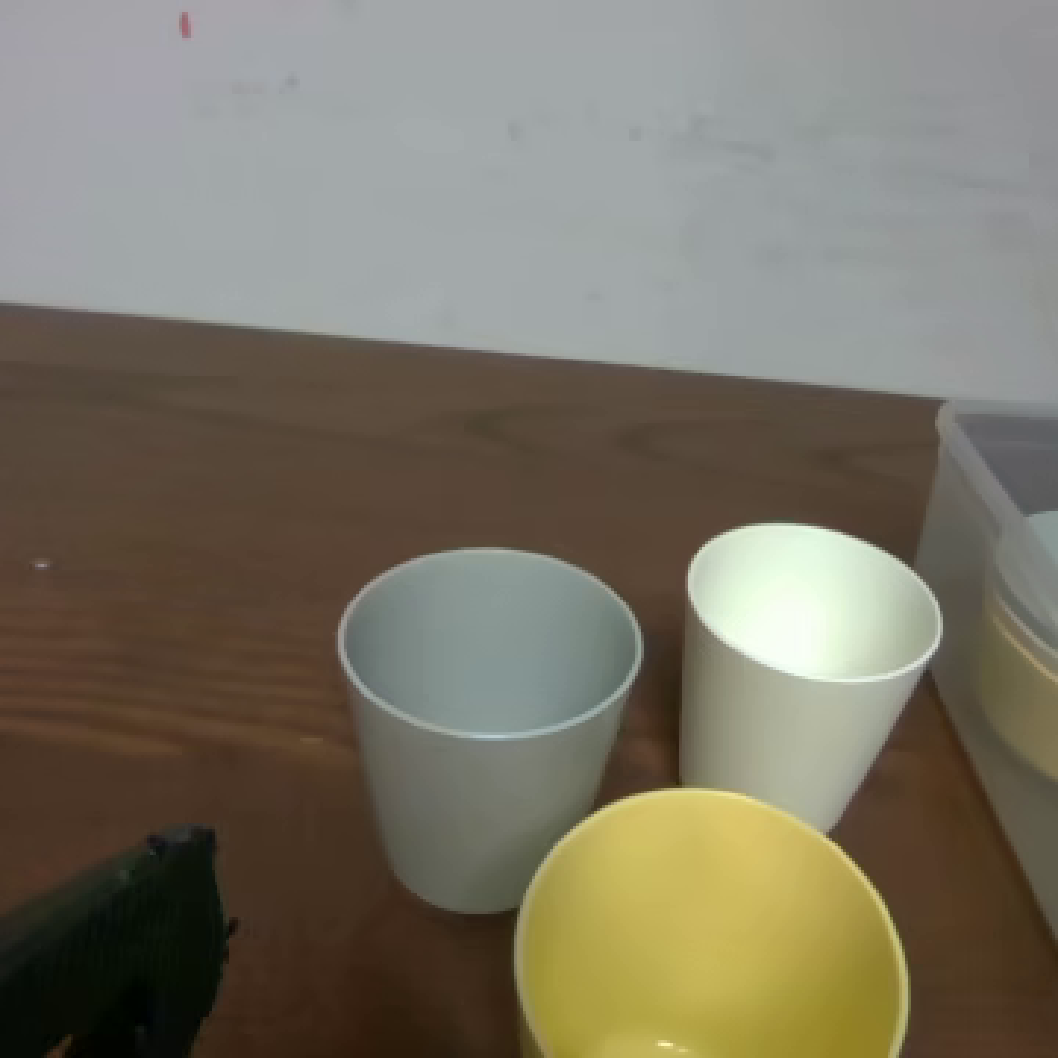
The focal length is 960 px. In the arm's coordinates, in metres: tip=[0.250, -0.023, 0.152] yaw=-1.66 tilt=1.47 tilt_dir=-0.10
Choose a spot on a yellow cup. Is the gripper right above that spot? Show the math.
Yellow cup: at (706, 941)
Where the gripper would land: below the picture
Error right in the picture ≈ 0.031 m
Error up in the picture ≈ 0.078 m
Picture right, in the arm's axes = (cos(yaw), sin(yaw)) = (cos(-1.66), sin(-1.66)) = (-0.089, -0.996)
Picture up, in the arm's axes = (-sin(yaw), cos(yaw)) = (0.996, -0.089)
Move = error right * picture right + error up * picture up = 0.031 * (-0.089, -0.996) + 0.078 * (0.996, -0.089) = (0.075, -0.038) m
Goal = tip + move = (0.250, -0.023) + (0.075, -0.038) = (0.325, -0.061) m
Length of the move = sqrt(0.075^2 + (-0.038)^2) = 0.084 m
Lined up (within 0.02 m)? 0.084 >= 0.02, so no
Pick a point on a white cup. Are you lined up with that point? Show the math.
White cup: at (812, 612)
Where the gripper would land: below the picture
Error right in the picture ≈ 0.069 m
Error up in the picture ≈ 0.196 m
Picture right, in the arm's axes = (cos(yaw), sin(yaw)) = (cos(-1.66), sin(-1.66)) = (-0.089, -0.996)
Picture up, in the arm's axes = (-sin(yaw), cos(yaw)) = (0.996, -0.089)
Move = error right * picture right + error up * picture up = 0.069 * (-0.089, -0.996) + 0.196 * (0.996, -0.089) = (0.189, -0.086) m
Goal = tip + move = (0.250, -0.023) + (0.189, -0.086) = (0.439, -0.109) m
Length of the move = sqrt(0.189^2 + (-0.086)^2) = 0.208 m
Lined up (within 0.02 m)? 0.208 >= 0.02, so no
